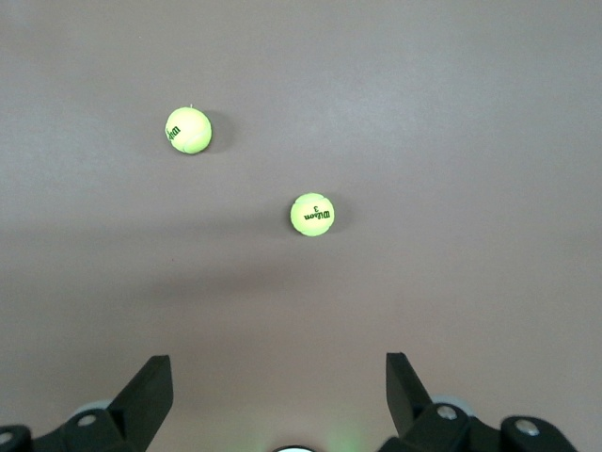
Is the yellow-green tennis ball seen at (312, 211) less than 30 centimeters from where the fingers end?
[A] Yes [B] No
B
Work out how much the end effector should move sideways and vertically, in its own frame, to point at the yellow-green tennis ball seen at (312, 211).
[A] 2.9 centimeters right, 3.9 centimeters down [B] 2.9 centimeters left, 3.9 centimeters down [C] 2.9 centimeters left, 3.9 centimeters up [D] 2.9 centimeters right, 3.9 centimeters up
D
